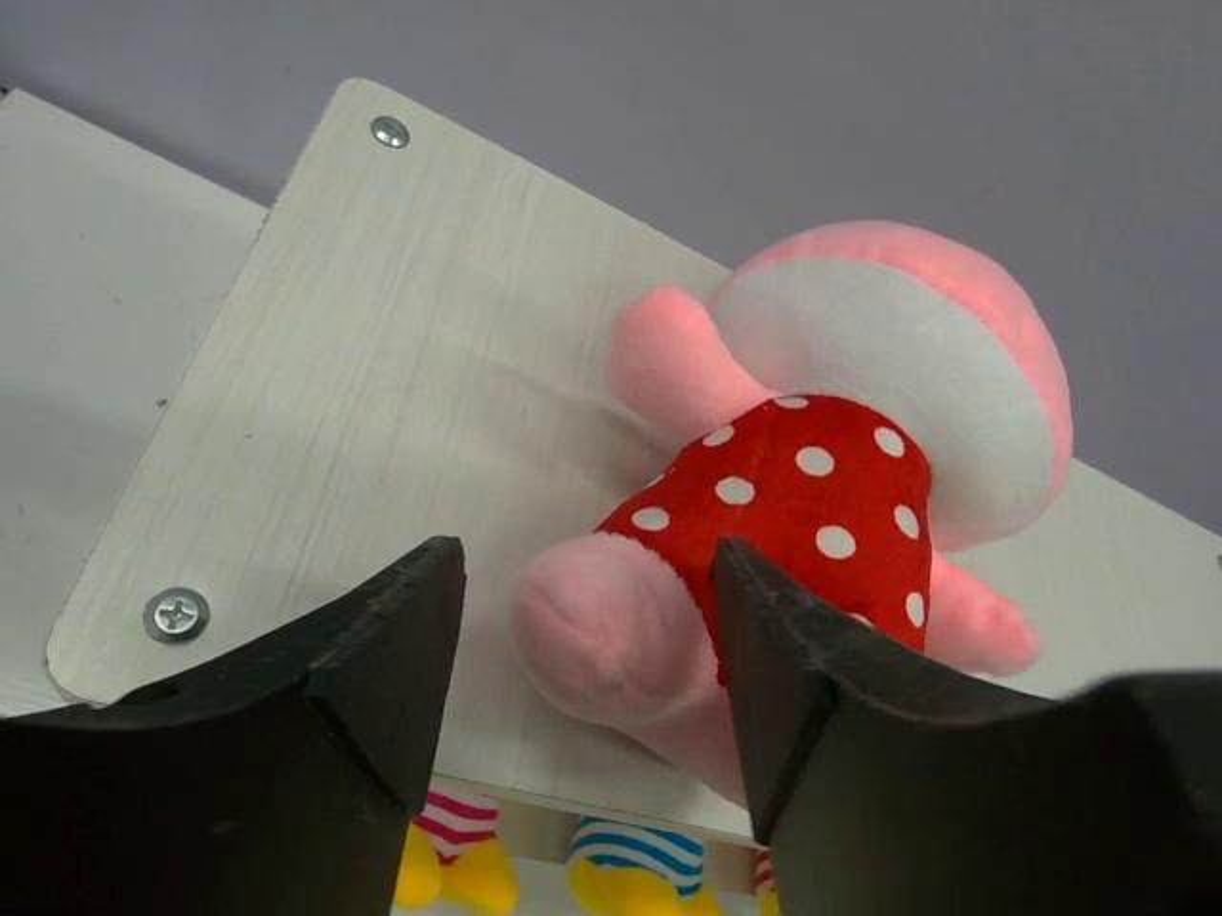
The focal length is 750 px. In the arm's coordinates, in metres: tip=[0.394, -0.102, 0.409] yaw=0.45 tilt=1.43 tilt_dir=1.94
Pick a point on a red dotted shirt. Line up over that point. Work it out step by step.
Red dotted shirt: pixel (816, 481)
Going straight down, the gripper lands at: (587, 550)
Error right in the picture: about 0.046 m
Error up in the picture: about 0.019 m
Picture right, in the arm's axes = (cos(yaw), sin(yaw)) = (cos(0.45), sin(0.45)) = (0.900, 0.435)
Picture up, in the arm's axes = (-sin(yaw), cos(yaw)) = (-0.435, 0.900)
Move = error right * picture right + error up * picture up = 0.046 * (0.900, 0.435) + 0.019 * (-0.435, 0.900) = (0.033, 0.037) m
New position = tip + move = (0.394, -0.102) + (0.033, 0.037) = (0.427, -0.065) m
Distance to move = sqrt(0.033^2 + 0.037^2) = 0.050 m
Lined up already (within 0.02 m)? 0.050 >= 0.02, so no
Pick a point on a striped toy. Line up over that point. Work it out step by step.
Striped toy: pixel (455, 859)
Going straight down, the gripper lands at: (587, 550)
Error right in the picture: about 0.069 m, after correcting for the viewing angle (in raw pixels, the point is left of the landing spot)
Error up in the picture: about -0.045 m
Picture right, in the arm's axes = (cos(yaw), sin(yaw)) = (cos(0.45), sin(0.45)) = (0.900, 0.435)
Picture up, in the arm's axes = (-sin(yaw), cos(yaw)) = (-0.435, 0.900)
Move = error right * picture right + error up * picture up = 0.069 * (0.900, 0.435) + (-0.045) * (-0.435, 0.900) = (0.082, -0.010) m
New position = tip + move = (0.394, -0.102) + (0.082, -0.010) = (0.476, -0.112) m
Distance to move = sqrt(0.082^2 + (-0.010)^2) = 0.083 m
Lined up already (within 0.02 m)? 0.083 >= 0.02, so no
